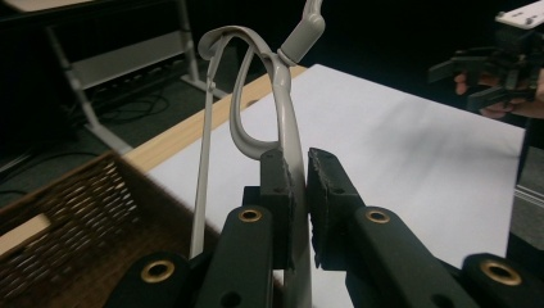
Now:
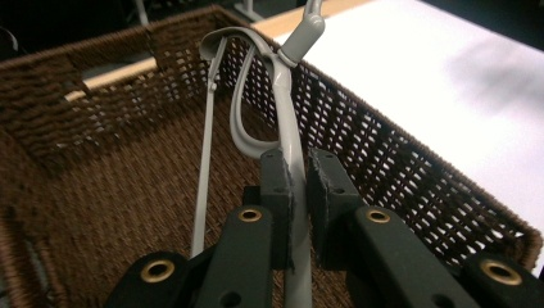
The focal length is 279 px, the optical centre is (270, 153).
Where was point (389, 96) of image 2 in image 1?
hidden
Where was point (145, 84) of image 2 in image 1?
[38, 248]
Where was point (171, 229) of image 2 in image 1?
out of view
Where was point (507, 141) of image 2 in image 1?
[436, 214]
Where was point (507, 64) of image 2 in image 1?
[424, 123]
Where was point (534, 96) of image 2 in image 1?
[452, 154]
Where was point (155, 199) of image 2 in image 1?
out of view
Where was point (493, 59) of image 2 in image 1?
[411, 120]
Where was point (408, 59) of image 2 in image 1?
[333, 136]
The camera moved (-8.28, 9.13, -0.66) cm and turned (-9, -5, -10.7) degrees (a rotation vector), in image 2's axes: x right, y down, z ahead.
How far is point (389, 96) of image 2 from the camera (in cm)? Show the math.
Match in image 1: hidden, so can't triangulate
Depth: about 44.8 cm
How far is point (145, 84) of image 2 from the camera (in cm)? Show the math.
Match in image 1: (38, 248)
Lens distortion: small
With the camera's turn undone = (38, 248) rotated by (9, 5, 10.7) degrees = (74, 159)
Disparity in y = 159 - 84 = 75 px
Pixels from centre = 159 - 153 = 6 px
Depth = (focal length * move down - pixels from centre * move ahead) / disparity = (279 * 9.13 - 6 * (-0.66)) / 75 = (2547.27 - (-3.96)) / 75 = 2551.23 / 75 = 34.0 cm
